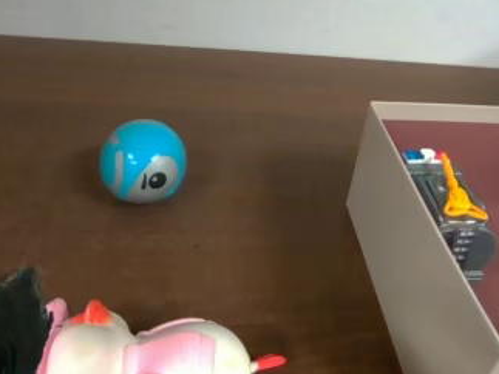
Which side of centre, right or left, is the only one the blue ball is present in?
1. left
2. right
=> 1
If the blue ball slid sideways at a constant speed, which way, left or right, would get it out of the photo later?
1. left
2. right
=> 2
